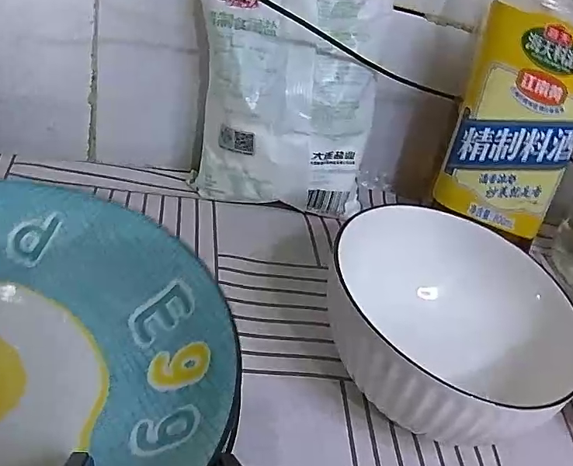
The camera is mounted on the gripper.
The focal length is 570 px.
<question>If you stretched a string from the white bag at (x=292, y=87) straight to the point at (x=402, y=28), how long would it be?</question>
<answer>The distance is about 98 millimeters.</answer>
<question>what depth is the point at (x=221, y=180) at</question>
<answer>It's about 344 millimeters away.</answer>
<question>Quick one: depth of the point at (x=99, y=22)?</question>
<answer>Its depth is about 320 millimeters.</answer>
<question>Give the depth of the white bag at (x=292, y=87) relative to the camera.</question>
<answer>The depth is 311 millimeters.</answer>
<question>Order the point at (x=286, y=423) and the point at (x=546, y=157) by distance to the camera: which is closest?</question>
<answer>The point at (x=286, y=423) sits closer.</answer>
<question>What's the depth to the point at (x=225, y=202)?</question>
<answer>Roughly 355 millimeters.</answer>
<question>I want to know how far the point at (x=239, y=448) is from the camera.</question>
<answer>I'd say 213 millimeters.</answer>
